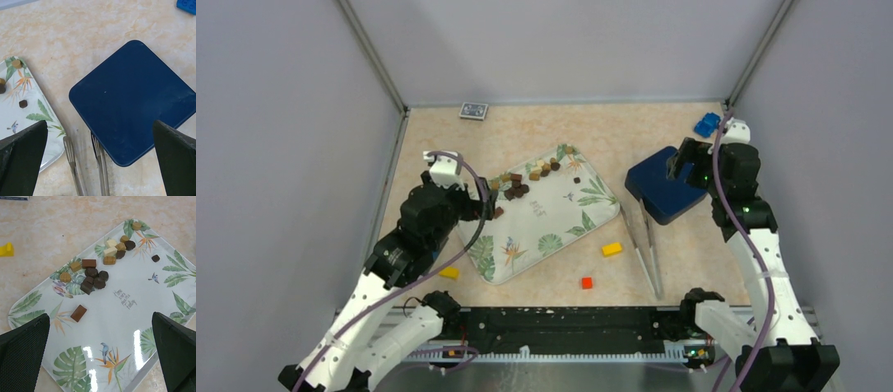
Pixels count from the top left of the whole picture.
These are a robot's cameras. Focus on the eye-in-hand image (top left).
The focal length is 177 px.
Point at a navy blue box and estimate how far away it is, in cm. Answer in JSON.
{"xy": [135, 98], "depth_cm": 32.0}
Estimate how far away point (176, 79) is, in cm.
31.2
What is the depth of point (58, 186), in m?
0.37
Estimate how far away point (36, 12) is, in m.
0.52
